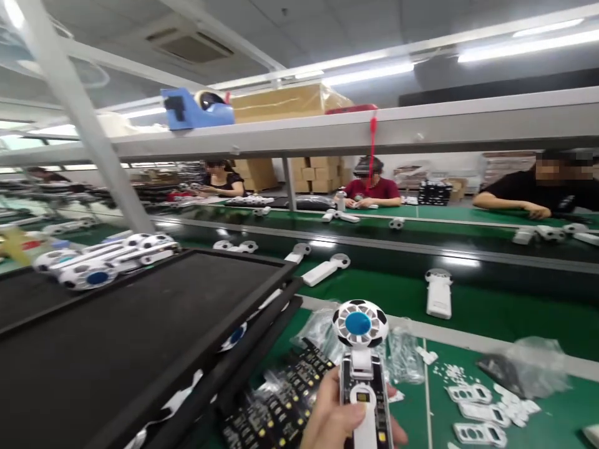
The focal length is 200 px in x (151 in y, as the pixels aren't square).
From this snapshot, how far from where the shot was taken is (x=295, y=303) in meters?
0.474

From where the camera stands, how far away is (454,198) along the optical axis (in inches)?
150.62

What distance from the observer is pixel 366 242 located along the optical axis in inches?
30.85

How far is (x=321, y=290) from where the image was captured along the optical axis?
533mm

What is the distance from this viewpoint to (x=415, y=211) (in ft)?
3.772

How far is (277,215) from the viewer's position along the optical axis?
60.03 inches

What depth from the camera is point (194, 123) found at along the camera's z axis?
423mm

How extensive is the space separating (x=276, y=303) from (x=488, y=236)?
1.191m

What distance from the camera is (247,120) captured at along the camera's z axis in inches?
16.29

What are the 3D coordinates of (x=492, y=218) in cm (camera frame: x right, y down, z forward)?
(114.3, -4.9, 99.4)

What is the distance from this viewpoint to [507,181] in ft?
3.443

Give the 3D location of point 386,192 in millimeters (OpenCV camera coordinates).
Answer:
(658, -320, 1402)

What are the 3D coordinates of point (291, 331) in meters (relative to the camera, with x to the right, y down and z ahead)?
(-0.013, 0.294, 0.422)
